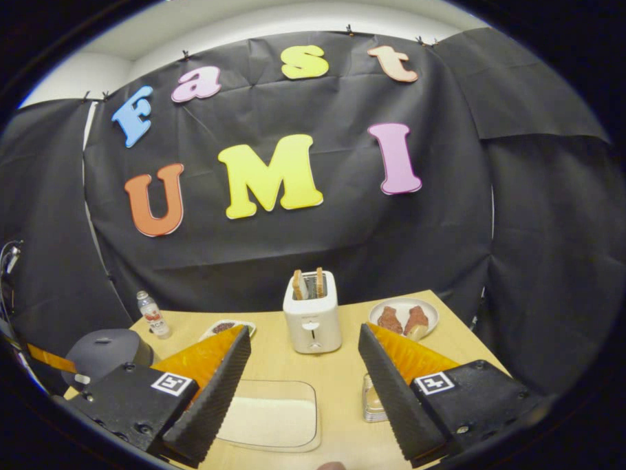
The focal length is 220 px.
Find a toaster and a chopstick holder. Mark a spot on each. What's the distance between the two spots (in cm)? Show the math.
Toaster: at (311, 314), depth ≈ 46.0 cm
Chopstick holder: at (372, 403), depth ≈ 26.6 cm
Gap across the image ≈ 16.4 cm
Depth gap = 46.0 - 26.6 = 19.4 cm
Total distance = sqrt(gap across the image^2 + depth gap^2) = sqrt(16.4^2 + 19.4^2) = 25.4 cm
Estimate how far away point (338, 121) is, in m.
0.727
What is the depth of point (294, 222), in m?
0.797
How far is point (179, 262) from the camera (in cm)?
80.4
